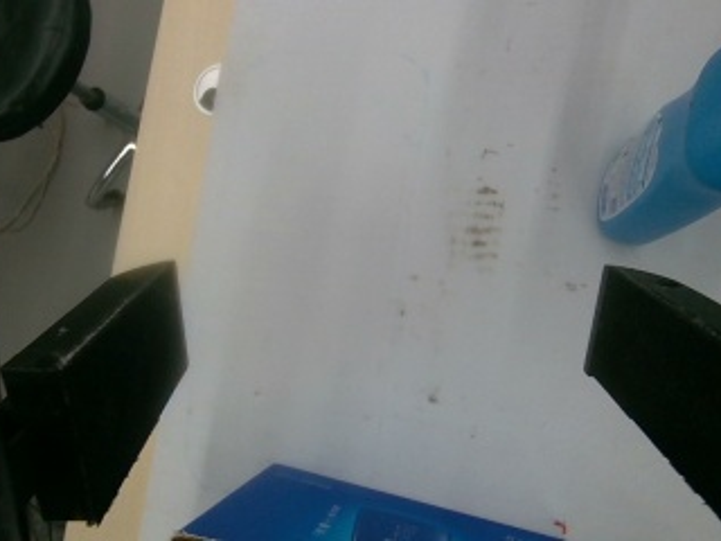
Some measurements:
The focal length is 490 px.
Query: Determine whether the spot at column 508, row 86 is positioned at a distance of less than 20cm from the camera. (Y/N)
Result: N
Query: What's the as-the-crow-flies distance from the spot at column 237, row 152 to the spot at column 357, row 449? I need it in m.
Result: Roughly 0.293m
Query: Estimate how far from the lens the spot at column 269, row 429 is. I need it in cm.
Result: Roughly 43.2cm
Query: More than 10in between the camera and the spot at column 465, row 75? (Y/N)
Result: Y
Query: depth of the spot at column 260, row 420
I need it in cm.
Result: Roughly 43.4cm
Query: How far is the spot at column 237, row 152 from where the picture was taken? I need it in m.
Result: Roughly 0.462m
